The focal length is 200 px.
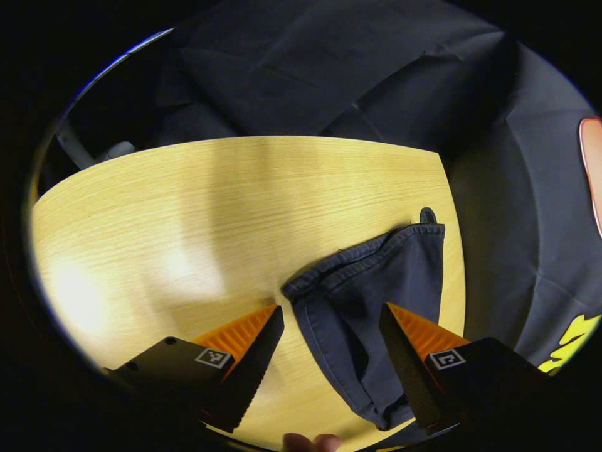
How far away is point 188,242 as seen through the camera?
14.4cm

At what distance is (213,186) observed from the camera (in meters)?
0.157

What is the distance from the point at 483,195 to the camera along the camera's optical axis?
275mm

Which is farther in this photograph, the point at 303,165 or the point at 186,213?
the point at 303,165

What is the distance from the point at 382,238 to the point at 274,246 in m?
0.121

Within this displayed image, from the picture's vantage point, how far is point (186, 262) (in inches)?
5.55

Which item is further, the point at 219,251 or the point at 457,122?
the point at 457,122

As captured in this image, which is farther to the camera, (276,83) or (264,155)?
(276,83)

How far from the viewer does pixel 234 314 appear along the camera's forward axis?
150 millimetres

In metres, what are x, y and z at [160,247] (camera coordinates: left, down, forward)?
(0.113, 0.018, 0.132)

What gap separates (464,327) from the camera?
0.338 meters

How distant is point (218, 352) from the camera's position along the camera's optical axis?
0.071 meters

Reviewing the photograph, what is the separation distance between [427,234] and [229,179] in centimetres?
22.3

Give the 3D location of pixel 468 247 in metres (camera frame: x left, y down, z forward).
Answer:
(-0.361, 0.054, 0.329)

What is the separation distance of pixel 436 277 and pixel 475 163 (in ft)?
0.946

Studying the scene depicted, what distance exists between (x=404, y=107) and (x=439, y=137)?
115 millimetres

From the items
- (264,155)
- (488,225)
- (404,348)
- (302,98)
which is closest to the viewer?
(404,348)

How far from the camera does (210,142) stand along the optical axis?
0.157 m

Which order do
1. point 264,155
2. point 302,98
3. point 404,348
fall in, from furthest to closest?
point 302,98 → point 264,155 → point 404,348

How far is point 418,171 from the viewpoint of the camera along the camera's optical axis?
0.293 m

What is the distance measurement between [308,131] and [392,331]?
0.550 metres

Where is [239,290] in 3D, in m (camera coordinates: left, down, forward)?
(0.053, 0.061, 0.156)

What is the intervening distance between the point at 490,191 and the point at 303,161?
36.3cm
